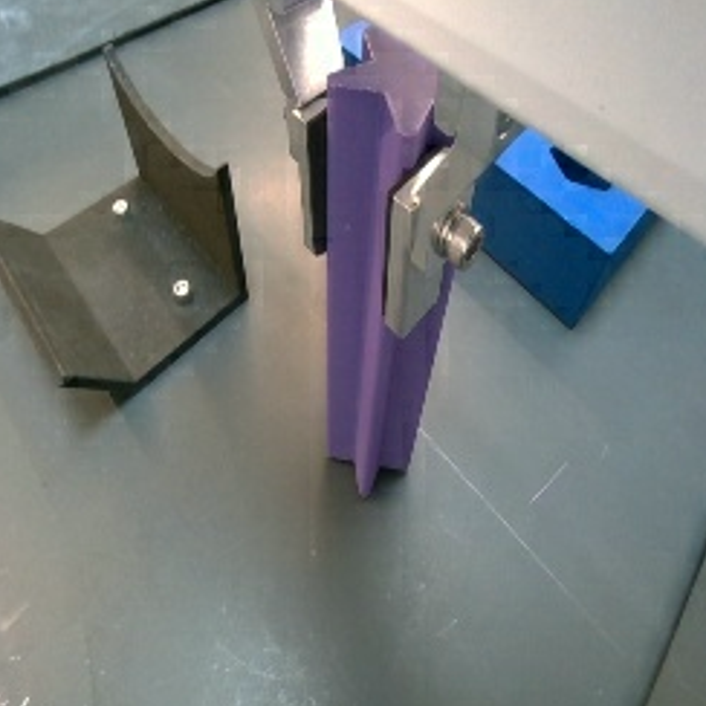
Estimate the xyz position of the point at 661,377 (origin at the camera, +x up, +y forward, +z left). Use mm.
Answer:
(-11, 270, -185)

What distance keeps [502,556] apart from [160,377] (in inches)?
7.68

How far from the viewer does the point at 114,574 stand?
205mm

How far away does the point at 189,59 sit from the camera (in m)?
0.407

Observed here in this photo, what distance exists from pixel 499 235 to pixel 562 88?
240mm

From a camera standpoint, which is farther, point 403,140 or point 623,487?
point 623,487

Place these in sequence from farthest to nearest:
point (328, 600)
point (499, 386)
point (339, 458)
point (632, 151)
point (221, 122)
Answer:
point (221, 122) > point (499, 386) > point (339, 458) > point (328, 600) > point (632, 151)

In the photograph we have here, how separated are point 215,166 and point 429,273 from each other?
0.855 feet

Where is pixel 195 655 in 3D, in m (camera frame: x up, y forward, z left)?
(-0.098, 0.192, 0.068)

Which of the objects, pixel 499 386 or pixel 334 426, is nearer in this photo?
pixel 334 426

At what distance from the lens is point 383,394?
183 millimetres

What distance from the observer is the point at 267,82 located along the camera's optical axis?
39.3 cm

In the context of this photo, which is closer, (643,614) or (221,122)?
(643,614)

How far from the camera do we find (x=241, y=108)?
1.230 feet

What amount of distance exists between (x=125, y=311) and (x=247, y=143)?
14.6 cm

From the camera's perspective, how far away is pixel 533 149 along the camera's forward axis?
283mm

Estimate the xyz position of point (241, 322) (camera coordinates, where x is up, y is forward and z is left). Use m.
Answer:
(0.014, 0.274, 0.068)

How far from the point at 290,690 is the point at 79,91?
1.281 feet

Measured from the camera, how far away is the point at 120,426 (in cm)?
23.9

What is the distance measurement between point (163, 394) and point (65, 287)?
3.22 inches

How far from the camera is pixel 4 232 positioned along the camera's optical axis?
10.20 inches

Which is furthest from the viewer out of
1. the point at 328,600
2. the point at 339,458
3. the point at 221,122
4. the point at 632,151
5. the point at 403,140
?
the point at 221,122

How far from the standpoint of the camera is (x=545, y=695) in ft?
0.629
